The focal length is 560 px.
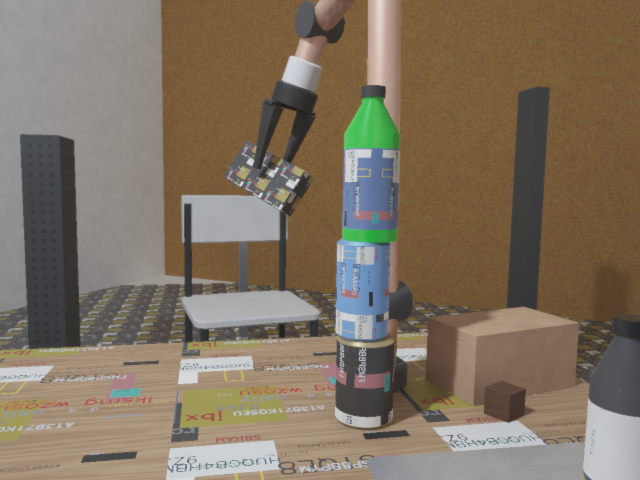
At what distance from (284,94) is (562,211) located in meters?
3.269

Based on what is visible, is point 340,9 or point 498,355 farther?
point 340,9

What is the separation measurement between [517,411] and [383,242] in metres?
0.290

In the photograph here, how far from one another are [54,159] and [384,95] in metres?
1.460

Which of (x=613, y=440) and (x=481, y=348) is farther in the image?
(x=481, y=348)

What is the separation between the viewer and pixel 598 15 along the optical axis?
3598 millimetres

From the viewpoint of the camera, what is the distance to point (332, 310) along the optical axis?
3939 millimetres

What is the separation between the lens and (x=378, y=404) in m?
0.684

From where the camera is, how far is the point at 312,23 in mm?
969

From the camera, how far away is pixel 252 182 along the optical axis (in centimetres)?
107.6

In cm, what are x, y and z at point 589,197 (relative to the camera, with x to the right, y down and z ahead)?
(179.5, -28.3, 371.7)

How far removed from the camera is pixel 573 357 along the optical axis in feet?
2.752

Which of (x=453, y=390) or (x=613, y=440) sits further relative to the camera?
(x=453, y=390)

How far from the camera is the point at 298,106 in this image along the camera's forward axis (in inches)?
39.85

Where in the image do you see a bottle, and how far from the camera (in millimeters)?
(371,172), 656 millimeters

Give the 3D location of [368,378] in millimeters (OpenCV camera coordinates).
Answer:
(59, 168, 677)

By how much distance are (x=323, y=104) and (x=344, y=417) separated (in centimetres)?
395.5

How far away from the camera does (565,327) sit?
82.5 centimetres

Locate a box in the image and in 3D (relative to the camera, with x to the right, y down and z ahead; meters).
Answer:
(269, 179), at (-0.096, -0.115, 1.059)
